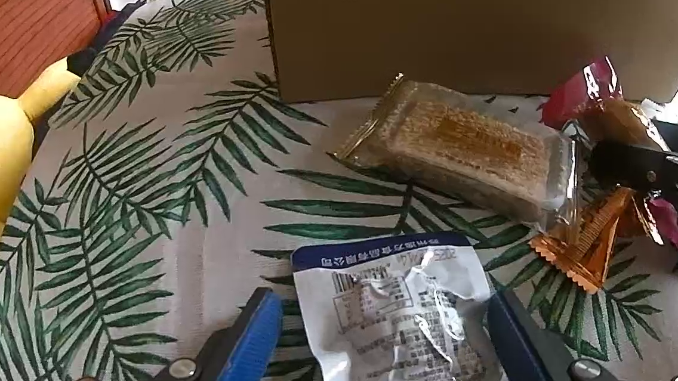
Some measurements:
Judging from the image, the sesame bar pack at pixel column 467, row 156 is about 0.093 meters long.
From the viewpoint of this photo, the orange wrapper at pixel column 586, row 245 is 0.129 meters away.
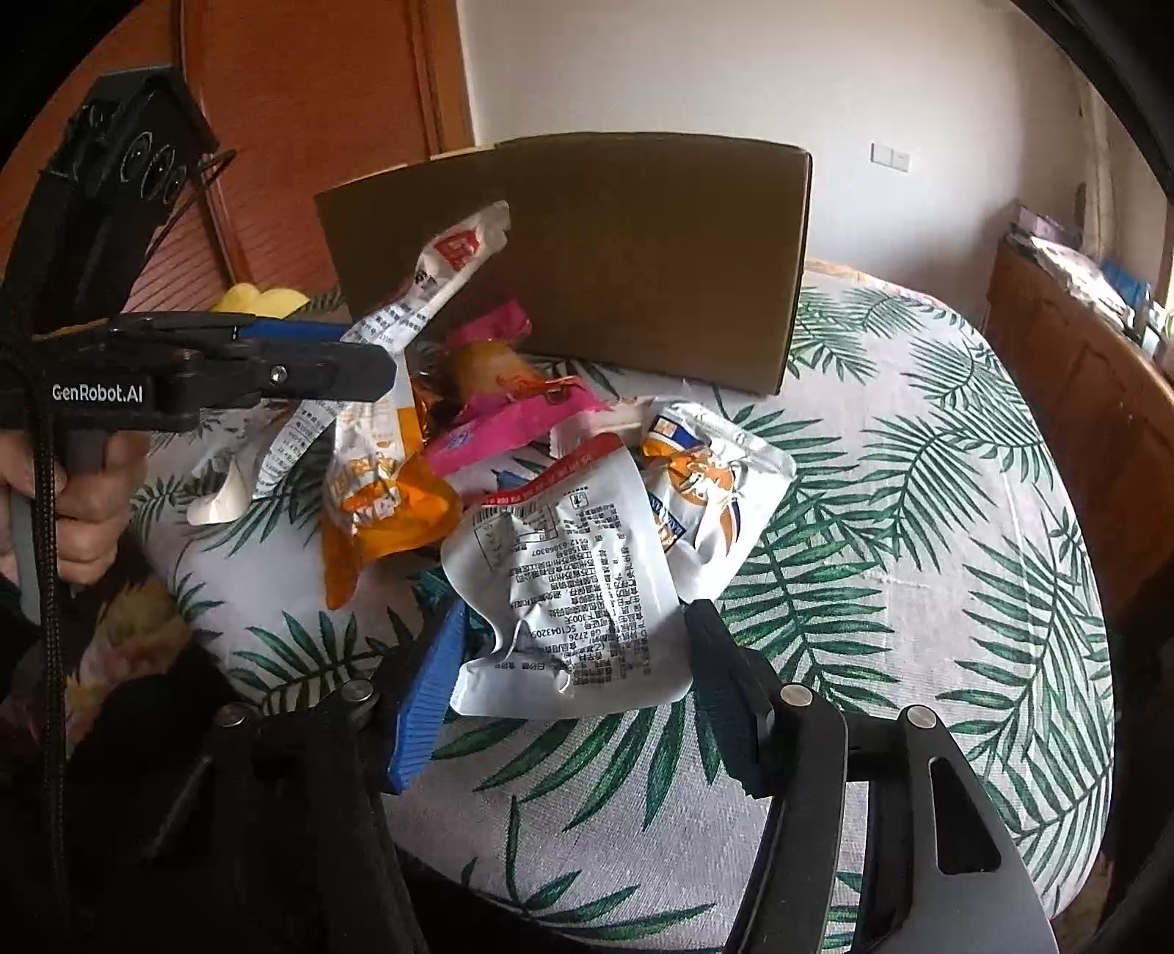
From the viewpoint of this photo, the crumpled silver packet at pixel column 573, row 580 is 0.109 meters away.
